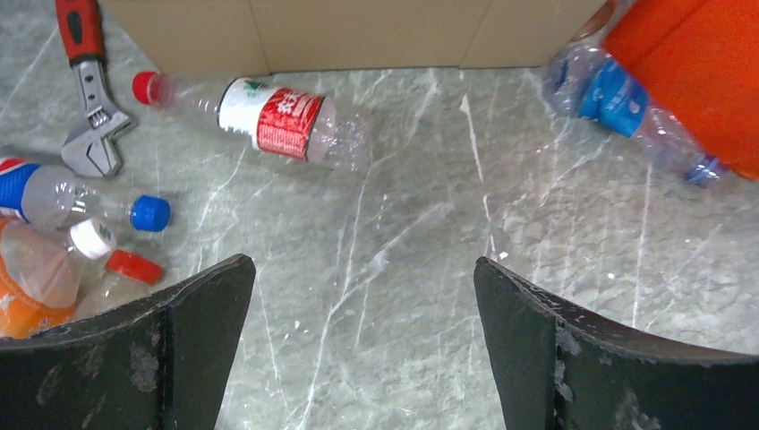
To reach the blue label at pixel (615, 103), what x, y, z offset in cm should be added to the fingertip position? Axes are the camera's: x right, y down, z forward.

[23.9, -13.0, 22.8]

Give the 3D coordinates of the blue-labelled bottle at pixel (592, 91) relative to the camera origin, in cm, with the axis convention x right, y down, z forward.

[21.6, -12.7, 38.8]

